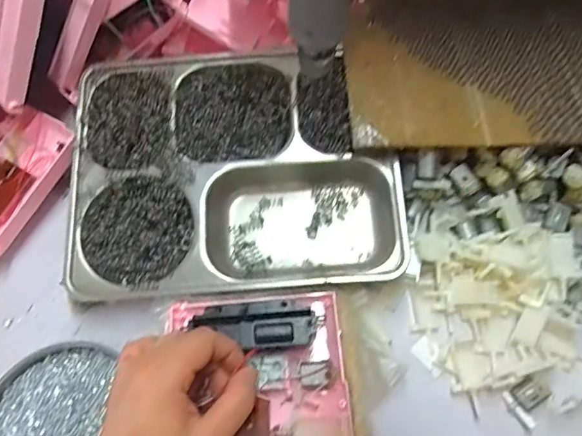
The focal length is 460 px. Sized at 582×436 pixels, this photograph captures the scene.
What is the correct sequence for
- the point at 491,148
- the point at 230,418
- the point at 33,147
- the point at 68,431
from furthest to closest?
1. the point at 33,147
2. the point at 491,148
3. the point at 68,431
4. the point at 230,418

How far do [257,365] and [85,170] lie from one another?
8.90 inches

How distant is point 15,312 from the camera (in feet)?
1.357

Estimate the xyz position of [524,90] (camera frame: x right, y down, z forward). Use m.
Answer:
(0.202, -0.110, 0.397)

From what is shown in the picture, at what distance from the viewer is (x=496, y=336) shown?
0.388m

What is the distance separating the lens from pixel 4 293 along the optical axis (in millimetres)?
420

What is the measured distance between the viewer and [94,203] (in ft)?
1.329

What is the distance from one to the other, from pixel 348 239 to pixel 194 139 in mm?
163

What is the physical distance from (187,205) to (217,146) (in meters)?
0.059

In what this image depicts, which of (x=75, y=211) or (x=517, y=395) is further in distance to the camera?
(x=75, y=211)

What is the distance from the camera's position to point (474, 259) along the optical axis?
380 millimetres

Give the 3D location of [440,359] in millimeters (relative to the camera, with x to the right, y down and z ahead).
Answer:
(122, 116, 377)

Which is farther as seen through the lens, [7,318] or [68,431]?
[7,318]

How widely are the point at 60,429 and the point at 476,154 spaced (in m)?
0.399

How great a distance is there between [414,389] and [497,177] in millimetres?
192

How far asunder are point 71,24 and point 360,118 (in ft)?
0.860

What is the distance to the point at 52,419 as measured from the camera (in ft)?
1.157

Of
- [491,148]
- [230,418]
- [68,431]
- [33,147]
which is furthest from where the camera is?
[33,147]

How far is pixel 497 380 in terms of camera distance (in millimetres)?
362

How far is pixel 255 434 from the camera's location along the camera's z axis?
0.338 metres

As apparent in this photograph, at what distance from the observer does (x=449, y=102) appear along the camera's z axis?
395 mm

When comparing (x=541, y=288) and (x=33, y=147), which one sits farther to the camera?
(x=33, y=147)

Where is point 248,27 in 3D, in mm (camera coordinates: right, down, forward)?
(-41, -185, 454)
